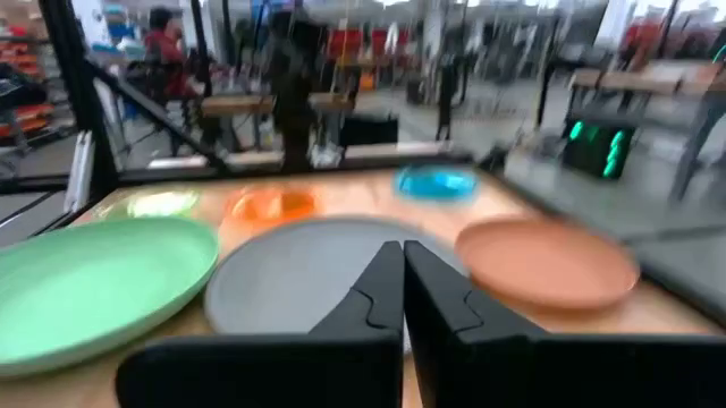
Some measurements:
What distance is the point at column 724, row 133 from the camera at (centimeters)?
323.5 cm
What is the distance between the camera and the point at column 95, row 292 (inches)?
15.2 in
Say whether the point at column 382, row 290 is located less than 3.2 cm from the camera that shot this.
no
